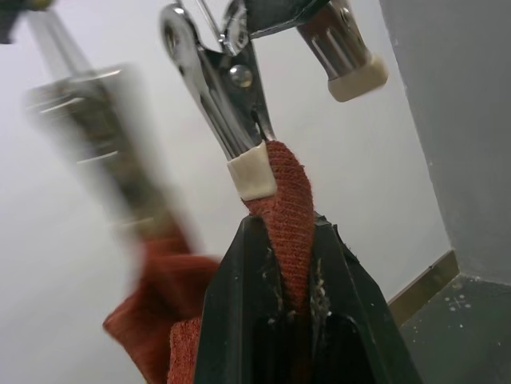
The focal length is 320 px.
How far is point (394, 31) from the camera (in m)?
0.86
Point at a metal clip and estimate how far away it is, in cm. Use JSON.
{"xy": [222, 82], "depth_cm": 8.4}
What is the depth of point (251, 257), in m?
0.07
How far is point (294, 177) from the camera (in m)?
0.08
